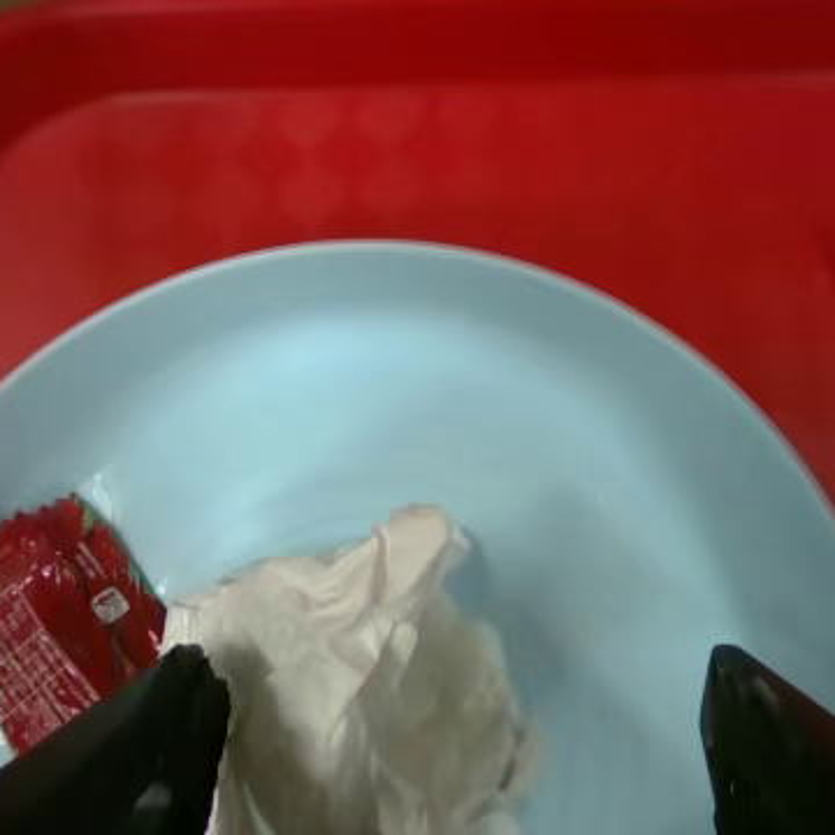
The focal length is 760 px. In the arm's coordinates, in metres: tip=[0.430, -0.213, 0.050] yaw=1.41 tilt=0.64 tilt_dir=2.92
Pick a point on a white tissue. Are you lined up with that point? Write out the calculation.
White tissue: pixel (383, 738)
Spot straight below the gripper: (451, 655)
Error right in the image ≈ -0.010 m
Error up in the image ≈ -0.011 m
Image right, in the arm's axes = (cos(yaw), sin(yaw)) = (cos(1.41), sin(1.41)) = (0.160, 0.987)
Image up, in the arm's axes = (-sin(yaw), cos(yaw)) = (-0.987, 0.160)
Move = error right × image right + error up × image up = -0.010 × (0.160, 0.987) + (-0.011) × (-0.987, 0.160) = (0.009, -0.012) m
Target = tip + move = (0.430, -0.213) + (0.009, -0.012) = (0.439, -0.225) m
Distance to move = √(0.009² + (-0.012)²) = 0.015 m
Lined up (within 0.02 m)? 0.015 < 0.02, so yes
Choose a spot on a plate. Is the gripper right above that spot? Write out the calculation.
Plate: pixel (332, 381)
Spot straight below the gripper: (451, 655)
Error right in the image ≈ -0.024 m
Error up in the image ≈ 0.050 m
Image right, in the arm's axes = (cos(yaw), sin(yaw)) = (cos(1.41), sin(1.41)) = (0.160, 0.987)
Image up, in the arm's axes = (-sin(yaw), cos(yaw)) = (-0.987, 0.160)
Move = error right × image right + error up × image up = -0.024 × (0.160, 0.987) + 0.050 × (-0.987, 0.160) = (-0.053, -0.016) m
Target = tip + move = (0.430, -0.213) + (-0.053, -0.016) = (0.377, -0.229) m
Distance to move = √((-0.053)² + (-0.016)²) = 0.055 m
Lined up (within 0.02 m)? 0.055 ≥ 0.02, so no
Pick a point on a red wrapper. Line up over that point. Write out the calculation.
Red wrapper: pixel (42, 606)
Spot straight below the gripper: (451, 655)
Error right in the image ≈ -0.073 m
Error up in the image ≈ 0.005 m
Image right, in the arm's axes = (cos(yaw), sin(yaw)) = (cos(1.41), sin(1.41)) = (0.160, 0.987)
Image up, in the arm's axes = (-sin(yaw), cos(yaw)) = (-0.987, 0.160)
Move = error right × image right + error up × image up = -0.073 × (0.160, 0.987) + 0.005 × (-0.987, 0.160) = (-0.017, -0.071) m
Target = tip + move = (0.430, -0.213) + (-0.017, -0.071) = (0.413, -0.284) m
Distance to move = √((-0.017)² + (-0.071)²) = 0.073 m
Already lined up (within 0.02 m)? 0.073 ≥ 0.02, so no
